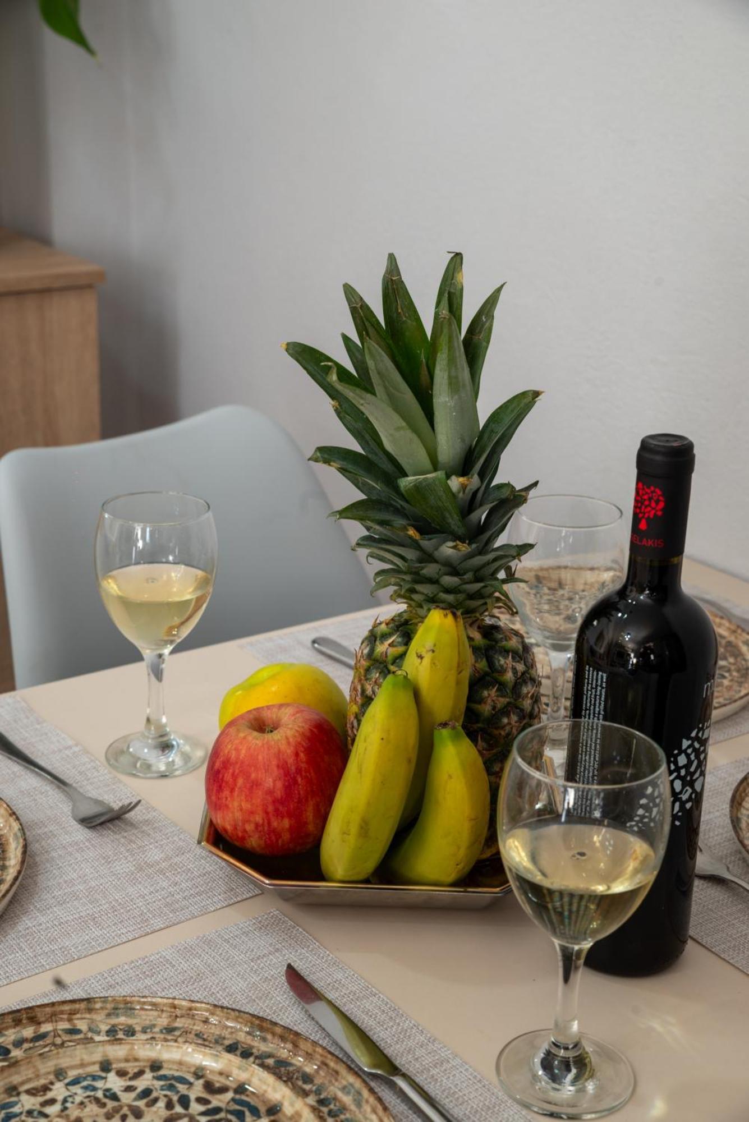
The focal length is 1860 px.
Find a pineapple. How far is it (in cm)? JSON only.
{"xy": [432, 496], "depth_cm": 105.4}
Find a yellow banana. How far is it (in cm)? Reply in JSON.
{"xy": [435, 686], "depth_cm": 106.1}
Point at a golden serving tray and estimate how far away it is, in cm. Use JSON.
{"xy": [370, 894], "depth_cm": 106.1}
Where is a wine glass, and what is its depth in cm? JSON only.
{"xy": [578, 888], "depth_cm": 89.6}
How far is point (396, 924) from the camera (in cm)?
107.4
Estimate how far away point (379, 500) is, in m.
1.104
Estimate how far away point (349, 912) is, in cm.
108.4
